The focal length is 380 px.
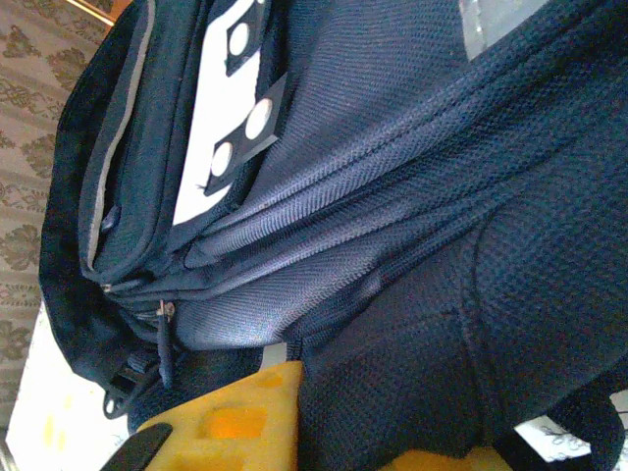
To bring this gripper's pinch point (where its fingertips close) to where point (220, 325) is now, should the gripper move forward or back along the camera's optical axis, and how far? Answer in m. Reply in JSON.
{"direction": "forward", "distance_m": 0.048}

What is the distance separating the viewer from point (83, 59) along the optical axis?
60.1cm

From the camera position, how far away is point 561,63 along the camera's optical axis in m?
0.08

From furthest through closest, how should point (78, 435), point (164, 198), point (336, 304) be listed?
point (78, 435) > point (164, 198) > point (336, 304)

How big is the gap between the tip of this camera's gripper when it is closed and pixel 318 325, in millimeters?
21

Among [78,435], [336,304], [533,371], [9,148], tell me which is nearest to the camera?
[533,371]

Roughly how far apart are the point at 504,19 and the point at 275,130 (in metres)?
0.07

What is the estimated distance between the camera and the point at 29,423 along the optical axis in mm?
456

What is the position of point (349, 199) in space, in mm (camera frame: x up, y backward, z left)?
(10, -110, -9)

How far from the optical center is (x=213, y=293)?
5.93 inches

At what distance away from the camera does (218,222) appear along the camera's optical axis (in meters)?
0.15

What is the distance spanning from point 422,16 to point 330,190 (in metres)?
0.05

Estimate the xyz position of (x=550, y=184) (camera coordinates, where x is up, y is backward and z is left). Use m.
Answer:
(0.009, -0.069, -0.042)

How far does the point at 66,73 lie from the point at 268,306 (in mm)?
653

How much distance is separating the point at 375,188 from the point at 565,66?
0.05m

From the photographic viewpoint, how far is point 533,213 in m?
0.07

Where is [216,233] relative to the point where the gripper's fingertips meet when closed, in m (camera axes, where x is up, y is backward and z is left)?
(0.036, -0.056, 0.040)

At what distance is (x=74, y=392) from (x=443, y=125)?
45.4 centimetres

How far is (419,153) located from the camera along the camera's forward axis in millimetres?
93

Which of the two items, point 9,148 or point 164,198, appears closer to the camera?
point 164,198

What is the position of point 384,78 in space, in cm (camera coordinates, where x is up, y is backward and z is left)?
(4.4, -10.9, -1.9)

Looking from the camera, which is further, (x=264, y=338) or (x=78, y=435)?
(x=78, y=435)

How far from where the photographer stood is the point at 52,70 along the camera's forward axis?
22.53 inches

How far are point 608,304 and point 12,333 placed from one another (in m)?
0.71

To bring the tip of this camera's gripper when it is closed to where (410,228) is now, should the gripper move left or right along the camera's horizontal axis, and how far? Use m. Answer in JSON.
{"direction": "right", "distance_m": 0.022}

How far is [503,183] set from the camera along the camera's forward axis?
3.26 inches

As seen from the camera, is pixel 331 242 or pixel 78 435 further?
pixel 78 435
